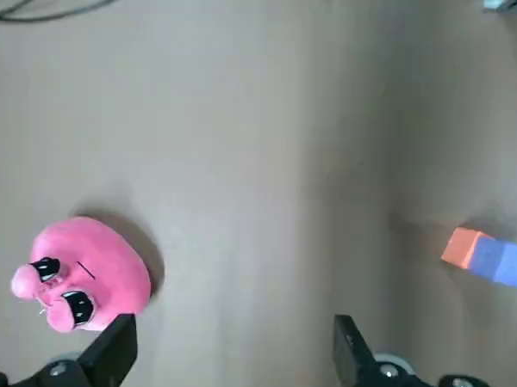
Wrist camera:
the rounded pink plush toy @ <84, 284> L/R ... left
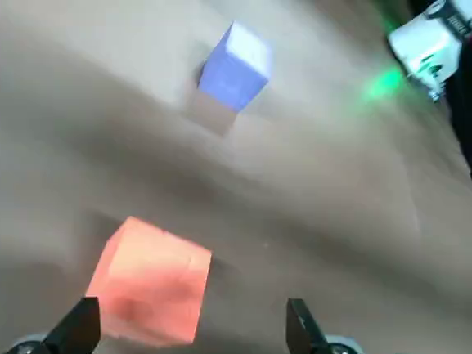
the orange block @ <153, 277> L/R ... left
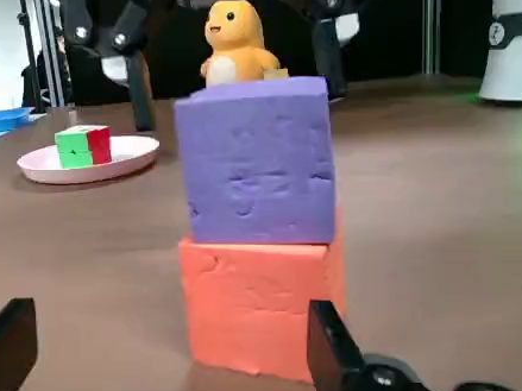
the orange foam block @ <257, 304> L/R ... right
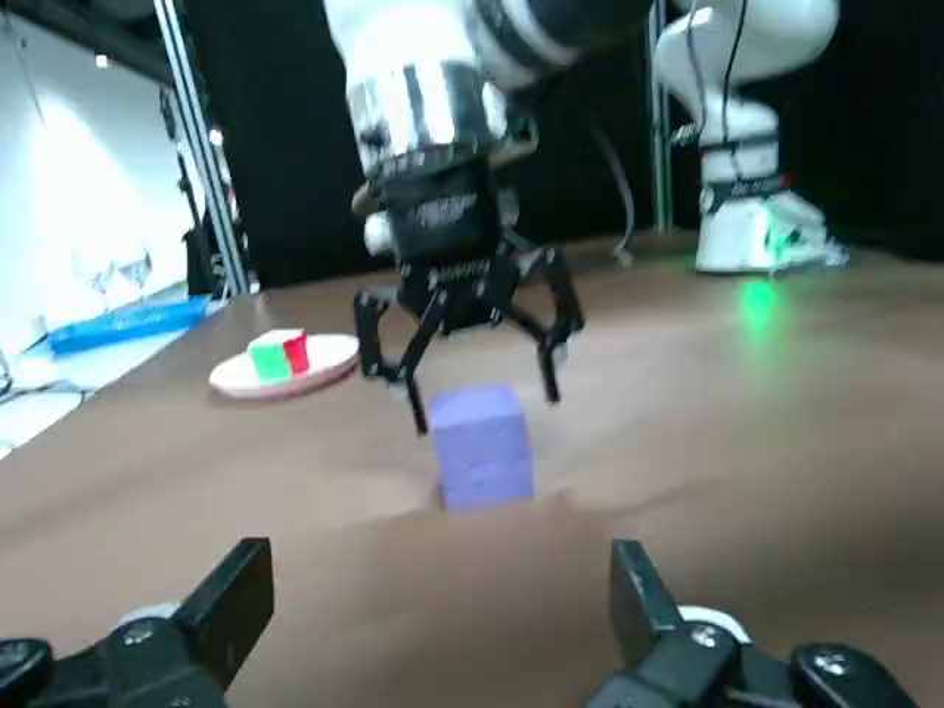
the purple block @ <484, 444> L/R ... right
